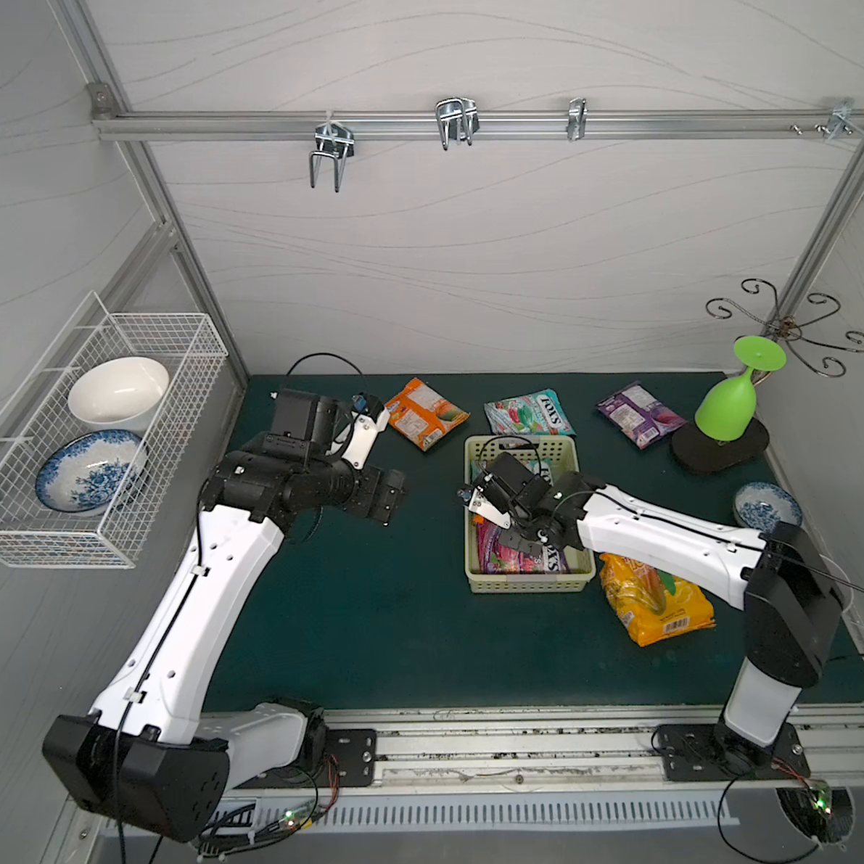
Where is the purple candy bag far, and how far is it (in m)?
(640, 415), 1.150 m
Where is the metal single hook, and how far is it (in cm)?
(577, 128), 80.2 cm
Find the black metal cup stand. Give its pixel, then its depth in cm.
(779, 330), 88.0 cm
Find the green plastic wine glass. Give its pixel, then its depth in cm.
(725, 410), 87.0 cm
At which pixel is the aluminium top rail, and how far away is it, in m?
(106, 120), 0.780 m
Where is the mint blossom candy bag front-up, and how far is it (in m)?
(542, 412), 1.153 m
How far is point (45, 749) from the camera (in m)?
0.37
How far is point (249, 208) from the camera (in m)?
0.96
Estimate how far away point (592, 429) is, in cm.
115.6
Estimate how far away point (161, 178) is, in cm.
89.8
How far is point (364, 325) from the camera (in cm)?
113.6
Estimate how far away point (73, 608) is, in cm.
72.9
